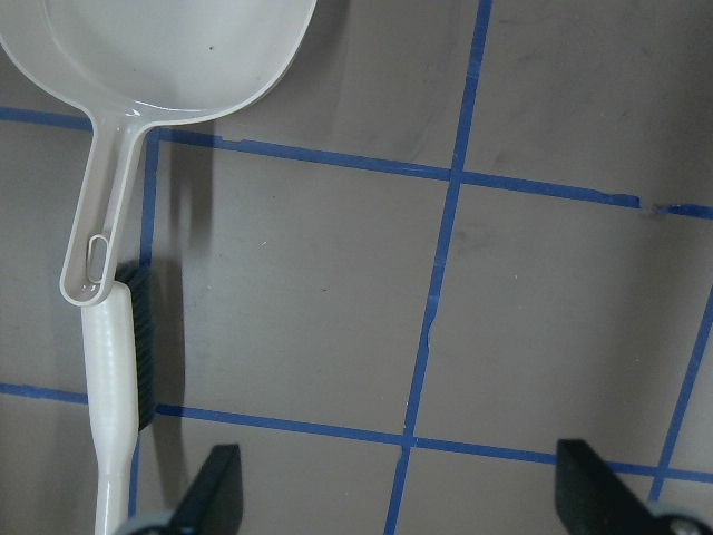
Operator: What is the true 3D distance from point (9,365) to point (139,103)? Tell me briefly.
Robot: Roughly 10 inches in a straight line.
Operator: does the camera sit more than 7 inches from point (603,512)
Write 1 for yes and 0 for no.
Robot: 0
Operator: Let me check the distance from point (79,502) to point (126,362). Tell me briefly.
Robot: Just about 7 inches.
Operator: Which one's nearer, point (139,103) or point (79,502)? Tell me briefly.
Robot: Point (139,103) is closer.
